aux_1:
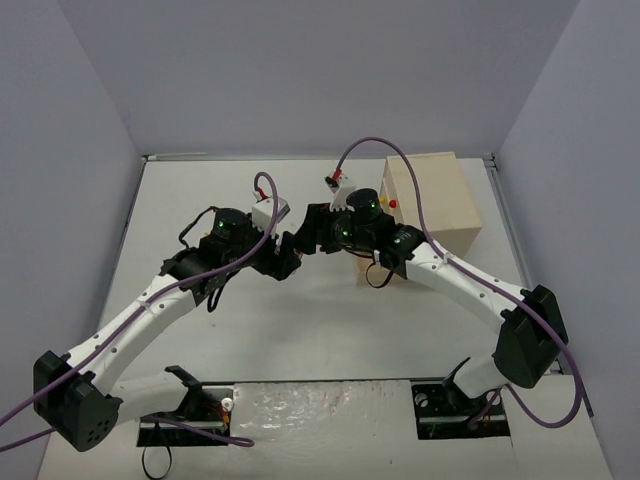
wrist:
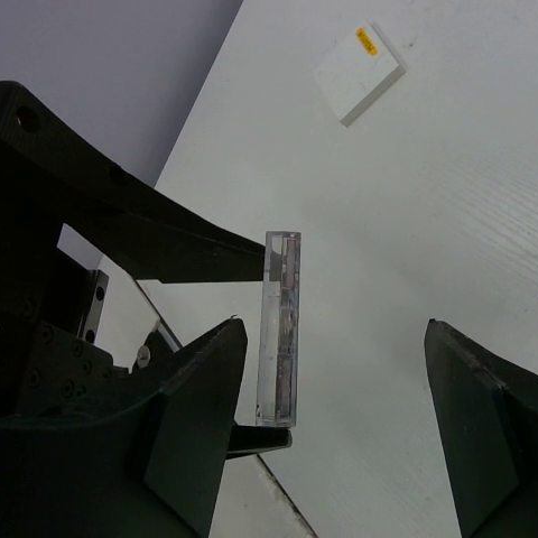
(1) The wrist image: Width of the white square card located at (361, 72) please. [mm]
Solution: 80 millimeters
